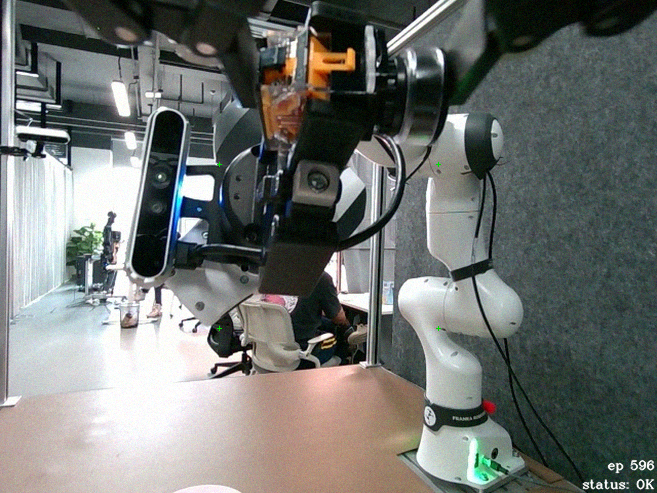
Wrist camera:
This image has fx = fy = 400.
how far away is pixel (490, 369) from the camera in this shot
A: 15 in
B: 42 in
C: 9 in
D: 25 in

B

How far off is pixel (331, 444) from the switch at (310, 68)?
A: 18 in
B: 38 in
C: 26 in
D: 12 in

B

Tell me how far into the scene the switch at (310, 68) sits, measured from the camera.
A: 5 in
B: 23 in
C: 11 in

A

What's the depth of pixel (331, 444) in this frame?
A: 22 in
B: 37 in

B

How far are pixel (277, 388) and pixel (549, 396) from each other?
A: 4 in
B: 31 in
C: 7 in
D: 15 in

B

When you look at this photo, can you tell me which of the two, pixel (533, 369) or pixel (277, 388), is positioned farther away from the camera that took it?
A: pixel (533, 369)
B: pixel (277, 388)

B

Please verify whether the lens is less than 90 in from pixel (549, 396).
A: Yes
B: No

A

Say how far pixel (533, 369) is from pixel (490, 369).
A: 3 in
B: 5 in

B

